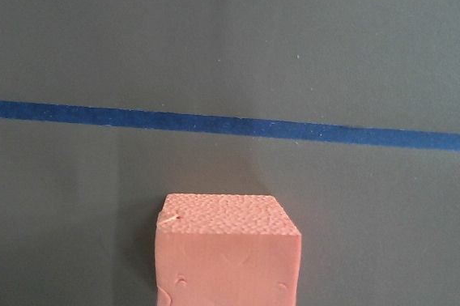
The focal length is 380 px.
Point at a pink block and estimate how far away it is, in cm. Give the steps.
Pixel: (228, 249)
Edge pixels: (155, 249), (300, 249)
Size in pixels = 300 − 155 = 145 px
Actual size ≈ 5.8 cm
Depth = focal length × actual size ÷ size in pixels = 380 × 5.8 ÷ 145 = 15.2 cm
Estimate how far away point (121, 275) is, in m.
0.21
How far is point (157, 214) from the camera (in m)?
0.21
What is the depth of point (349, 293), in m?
0.21
